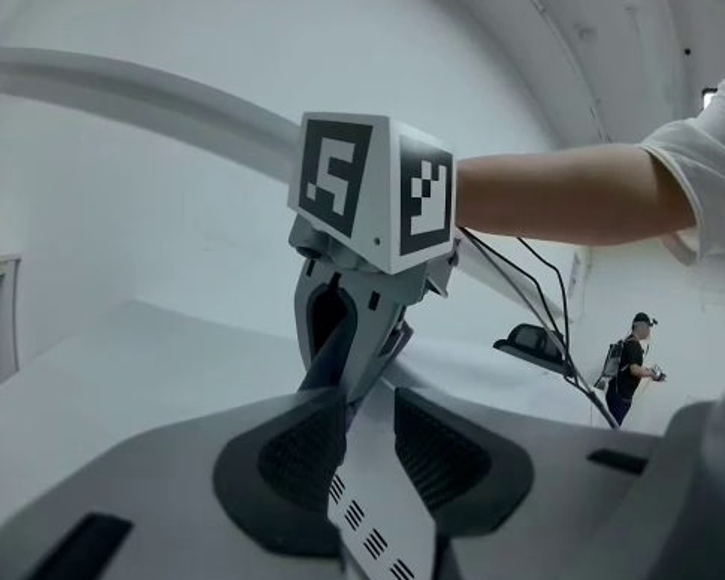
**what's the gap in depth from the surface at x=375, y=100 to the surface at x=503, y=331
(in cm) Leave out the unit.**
90.5

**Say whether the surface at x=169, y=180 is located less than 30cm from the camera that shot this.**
no

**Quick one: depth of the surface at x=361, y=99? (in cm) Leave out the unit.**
71.4

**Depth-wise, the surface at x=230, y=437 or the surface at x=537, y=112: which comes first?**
surface at x=230, y=437

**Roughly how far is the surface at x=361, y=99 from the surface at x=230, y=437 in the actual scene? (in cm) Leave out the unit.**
102.1

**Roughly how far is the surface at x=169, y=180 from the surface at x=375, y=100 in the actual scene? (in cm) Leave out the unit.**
82.9

